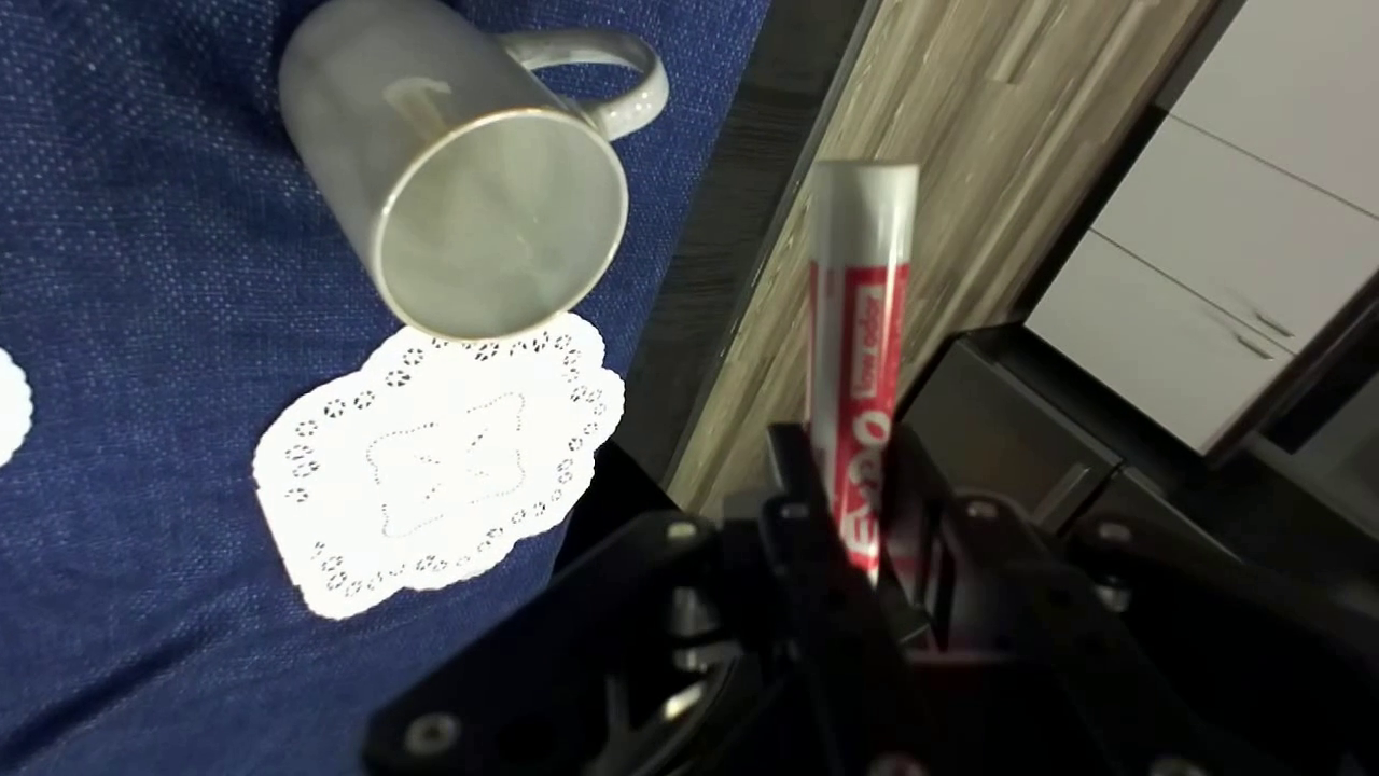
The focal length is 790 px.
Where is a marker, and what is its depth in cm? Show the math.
Pixel: (861, 312)
Opposite edges: (810, 365), (899, 374)
Size in pixels = √((899 − 810)² + (374 − 365)²) = 89 px
Real size ≈ 1.7 cm
Depth = focal length × real size ÷ size in pixels = 790 × 1.7 ÷ 89 = 15.1 cm
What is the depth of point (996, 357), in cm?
323.9
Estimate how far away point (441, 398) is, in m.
0.482
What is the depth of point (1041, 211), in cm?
297.8
